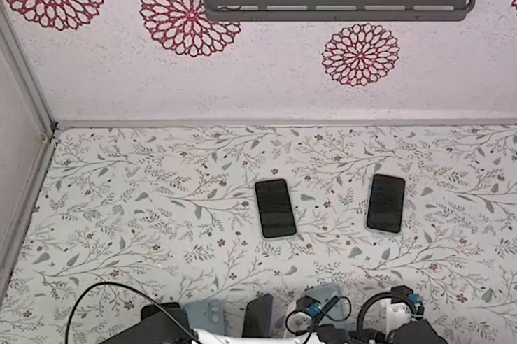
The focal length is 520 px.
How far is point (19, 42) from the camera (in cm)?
108.6
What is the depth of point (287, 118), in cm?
127.9
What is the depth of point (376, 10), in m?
0.949
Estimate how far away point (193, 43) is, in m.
1.108
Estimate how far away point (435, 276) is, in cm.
98.7
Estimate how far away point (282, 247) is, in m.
1.025
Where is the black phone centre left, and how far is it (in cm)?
(275, 213), 106.9 cm
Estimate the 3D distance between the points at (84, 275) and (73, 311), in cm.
53.3
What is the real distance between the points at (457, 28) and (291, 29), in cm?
34.9
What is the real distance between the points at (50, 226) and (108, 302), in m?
0.224
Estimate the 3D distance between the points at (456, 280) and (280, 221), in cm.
35.7
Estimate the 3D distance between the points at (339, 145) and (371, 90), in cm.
15.6
